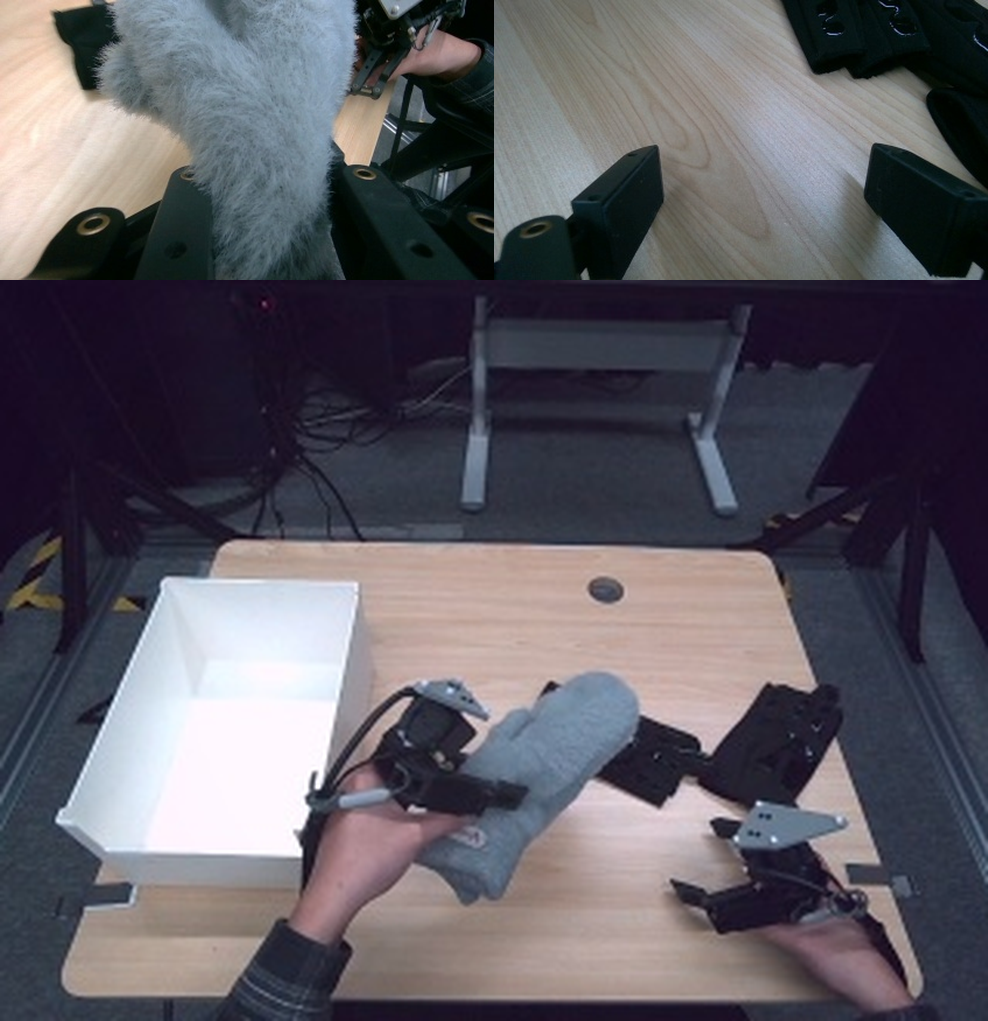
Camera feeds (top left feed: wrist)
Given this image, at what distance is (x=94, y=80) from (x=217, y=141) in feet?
0.63

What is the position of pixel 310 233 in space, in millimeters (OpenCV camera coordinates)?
(18, 27, 72)

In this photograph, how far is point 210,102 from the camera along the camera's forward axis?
7.1 cm

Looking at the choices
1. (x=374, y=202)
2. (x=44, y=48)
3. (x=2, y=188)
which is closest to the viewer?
(x=374, y=202)

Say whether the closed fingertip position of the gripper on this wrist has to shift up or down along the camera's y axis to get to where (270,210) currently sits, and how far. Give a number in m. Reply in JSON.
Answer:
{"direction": "down", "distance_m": 0.017}

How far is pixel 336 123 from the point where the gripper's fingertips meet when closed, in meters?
0.22

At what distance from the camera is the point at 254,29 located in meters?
0.07

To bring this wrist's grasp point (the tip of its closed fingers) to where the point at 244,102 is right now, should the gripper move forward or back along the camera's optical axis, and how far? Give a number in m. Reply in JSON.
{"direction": "back", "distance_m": 0.041}

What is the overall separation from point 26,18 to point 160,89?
251mm

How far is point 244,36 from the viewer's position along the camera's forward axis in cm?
7.4

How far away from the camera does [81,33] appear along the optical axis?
0.726 feet

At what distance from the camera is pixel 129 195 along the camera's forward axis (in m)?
0.20

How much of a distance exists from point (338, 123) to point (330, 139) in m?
0.25

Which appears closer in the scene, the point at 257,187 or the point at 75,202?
the point at 257,187

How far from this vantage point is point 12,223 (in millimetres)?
173

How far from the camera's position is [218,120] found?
71mm

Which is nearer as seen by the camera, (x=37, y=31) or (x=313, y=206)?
(x=313, y=206)

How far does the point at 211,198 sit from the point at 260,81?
3.5 cm

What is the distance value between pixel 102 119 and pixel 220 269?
19.9cm

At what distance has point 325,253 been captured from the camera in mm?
74

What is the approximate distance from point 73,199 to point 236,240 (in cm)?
17.8

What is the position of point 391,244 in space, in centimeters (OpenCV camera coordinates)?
(2.9, 2.1, 5.1)

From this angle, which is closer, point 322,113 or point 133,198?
point 322,113

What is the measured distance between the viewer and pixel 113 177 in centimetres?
20.5

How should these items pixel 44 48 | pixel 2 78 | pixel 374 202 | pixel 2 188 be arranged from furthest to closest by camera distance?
pixel 44 48, pixel 2 78, pixel 2 188, pixel 374 202

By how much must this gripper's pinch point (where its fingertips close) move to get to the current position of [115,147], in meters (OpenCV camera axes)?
(-0.122, 0.004, 0.102)

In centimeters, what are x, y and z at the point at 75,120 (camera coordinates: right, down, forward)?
(-14.5, -1.6, 21.1)
